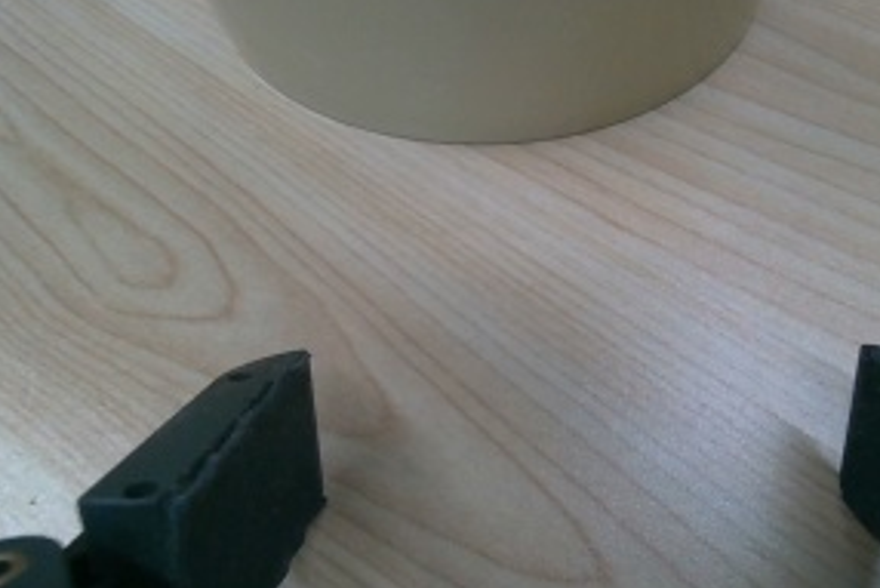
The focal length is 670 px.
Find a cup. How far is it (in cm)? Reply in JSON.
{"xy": [460, 53], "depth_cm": 11.6}
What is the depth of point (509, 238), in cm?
12.4
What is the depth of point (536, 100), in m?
0.126
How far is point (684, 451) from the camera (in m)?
0.104
